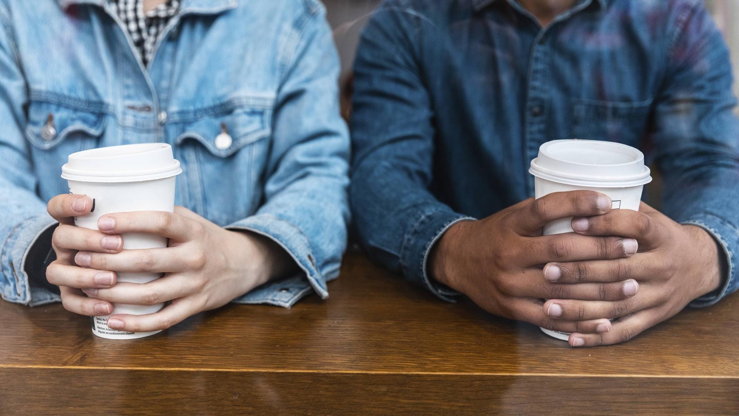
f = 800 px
Looking at this picture, how long is the white paper coffee cup at [591, 176], in cm? Roughly is fine.
Answer: Approx. 15 cm.
Give your best guess for how wide the white paper coffee cup at [591, 176] is. Measure in cm. Roughly is fine.
Answer: Approx. 8 cm.
